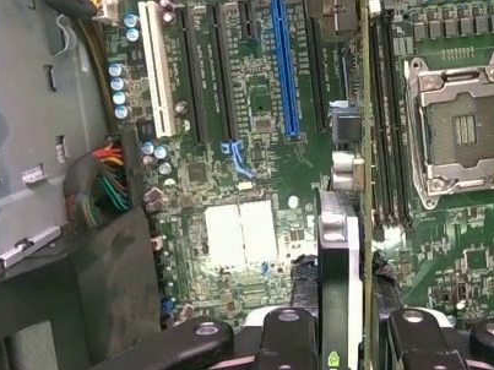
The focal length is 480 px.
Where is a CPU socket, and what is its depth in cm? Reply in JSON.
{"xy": [462, 110], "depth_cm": 33.1}
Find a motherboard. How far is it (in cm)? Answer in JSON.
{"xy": [228, 80], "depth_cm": 32.5}
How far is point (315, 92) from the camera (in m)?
0.327
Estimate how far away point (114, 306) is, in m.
0.250
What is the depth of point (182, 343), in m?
0.092
